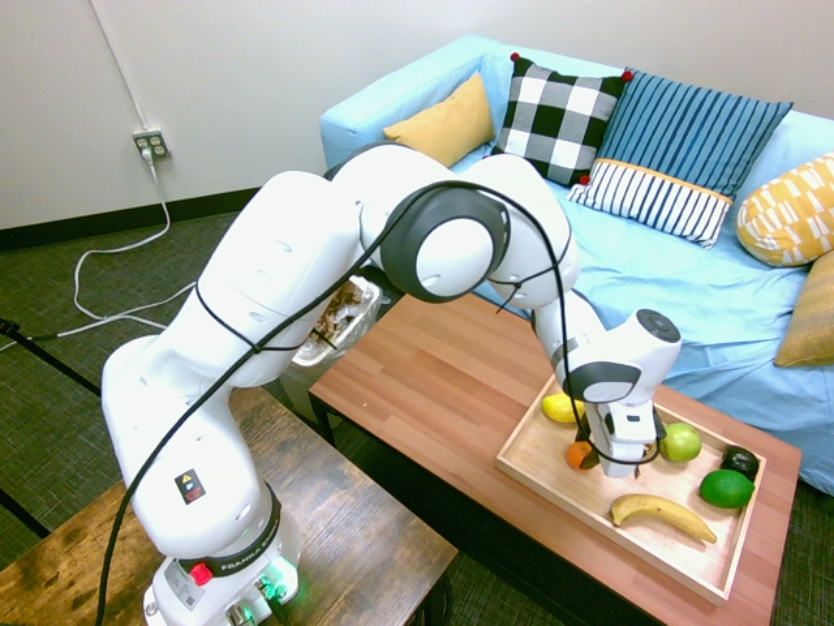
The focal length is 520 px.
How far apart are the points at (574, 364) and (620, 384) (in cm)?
6.7
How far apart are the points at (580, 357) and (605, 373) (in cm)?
4.0
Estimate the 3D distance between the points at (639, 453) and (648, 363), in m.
0.16
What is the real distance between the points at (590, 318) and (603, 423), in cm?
20.4
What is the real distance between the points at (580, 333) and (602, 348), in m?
0.04
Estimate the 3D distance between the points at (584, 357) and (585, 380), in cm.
3.1
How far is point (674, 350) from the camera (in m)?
0.74
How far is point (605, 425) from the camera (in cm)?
87.3
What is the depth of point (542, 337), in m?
0.81
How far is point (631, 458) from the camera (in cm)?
81.7
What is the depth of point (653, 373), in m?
0.76
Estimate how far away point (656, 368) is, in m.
0.75
